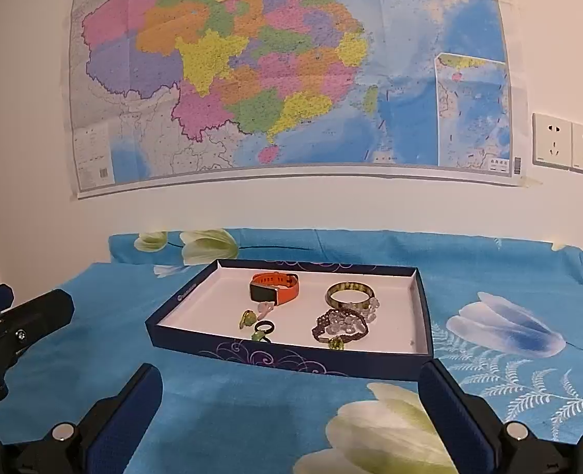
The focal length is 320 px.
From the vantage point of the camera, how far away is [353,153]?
0.492 metres

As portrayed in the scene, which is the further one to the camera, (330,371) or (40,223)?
(40,223)

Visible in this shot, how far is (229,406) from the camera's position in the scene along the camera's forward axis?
23.9cm

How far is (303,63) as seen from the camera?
1.506ft

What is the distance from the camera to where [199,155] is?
0.554 metres

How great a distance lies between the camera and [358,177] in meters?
0.502

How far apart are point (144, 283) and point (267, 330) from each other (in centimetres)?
26.3

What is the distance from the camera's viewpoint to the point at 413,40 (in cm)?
40.7

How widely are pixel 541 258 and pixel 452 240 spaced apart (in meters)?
0.182

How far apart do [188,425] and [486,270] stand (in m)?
0.481

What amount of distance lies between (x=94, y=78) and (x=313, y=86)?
0.493 m

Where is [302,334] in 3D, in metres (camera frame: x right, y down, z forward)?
(0.012, 0.105, 0.333)

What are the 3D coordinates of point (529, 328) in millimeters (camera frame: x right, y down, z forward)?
(286, 98, 289)

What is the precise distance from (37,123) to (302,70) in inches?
28.68

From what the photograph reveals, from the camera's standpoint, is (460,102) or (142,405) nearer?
(142,405)

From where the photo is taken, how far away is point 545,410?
17.6cm

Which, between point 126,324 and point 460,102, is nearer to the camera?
point 126,324

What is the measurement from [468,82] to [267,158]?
36.4 centimetres

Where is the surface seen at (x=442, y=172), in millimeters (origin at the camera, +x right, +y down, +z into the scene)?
(243, -109, 465)

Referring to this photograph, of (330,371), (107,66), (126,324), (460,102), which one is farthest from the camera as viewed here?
(107,66)

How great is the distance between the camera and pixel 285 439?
0.203m

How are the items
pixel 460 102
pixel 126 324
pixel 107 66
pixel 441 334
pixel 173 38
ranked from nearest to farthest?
pixel 441 334 → pixel 126 324 → pixel 460 102 → pixel 173 38 → pixel 107 66

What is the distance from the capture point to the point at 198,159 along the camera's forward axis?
556 mm
